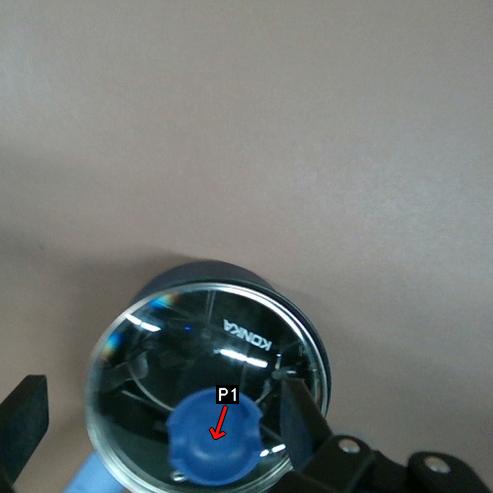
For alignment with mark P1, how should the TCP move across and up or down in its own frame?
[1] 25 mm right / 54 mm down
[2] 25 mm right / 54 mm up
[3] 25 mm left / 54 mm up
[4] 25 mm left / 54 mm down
1
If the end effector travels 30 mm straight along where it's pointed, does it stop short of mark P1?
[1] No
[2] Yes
2
